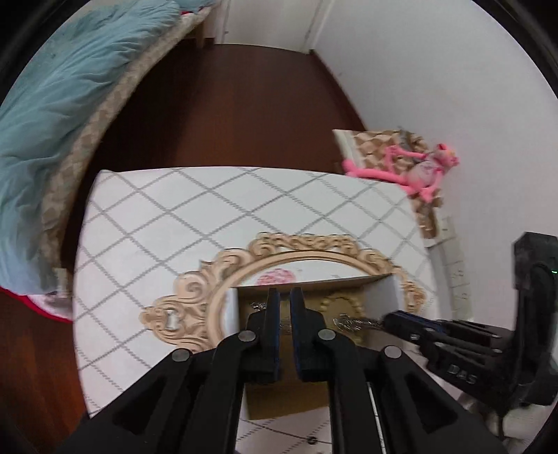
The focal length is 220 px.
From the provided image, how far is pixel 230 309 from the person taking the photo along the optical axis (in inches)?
6.28

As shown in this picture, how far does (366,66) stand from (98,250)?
1.475m

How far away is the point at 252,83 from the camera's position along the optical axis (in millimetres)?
1107

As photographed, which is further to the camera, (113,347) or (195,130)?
(195,130)

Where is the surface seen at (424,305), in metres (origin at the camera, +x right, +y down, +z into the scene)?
(0.241, 0.115, 0.288)

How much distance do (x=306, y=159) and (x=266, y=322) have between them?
95.4 cm

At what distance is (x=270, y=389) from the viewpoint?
19.4 cm

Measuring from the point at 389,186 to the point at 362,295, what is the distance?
0.225 meters

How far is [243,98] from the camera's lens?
1024 mm

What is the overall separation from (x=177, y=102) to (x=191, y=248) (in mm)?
1105

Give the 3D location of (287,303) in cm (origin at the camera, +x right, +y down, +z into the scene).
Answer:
(0.7, 7.7, 24.1)

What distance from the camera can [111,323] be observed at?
177 mm

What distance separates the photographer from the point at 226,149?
2.801 ft

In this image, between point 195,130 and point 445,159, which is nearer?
point 445,159

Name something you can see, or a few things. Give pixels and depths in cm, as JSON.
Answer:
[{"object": "box", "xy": [387, 297], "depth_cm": 21.7}]

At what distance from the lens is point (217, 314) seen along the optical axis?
0.717 feet

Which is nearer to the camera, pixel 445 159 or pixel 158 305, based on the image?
pixel 158 305

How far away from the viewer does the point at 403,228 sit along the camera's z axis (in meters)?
0.335
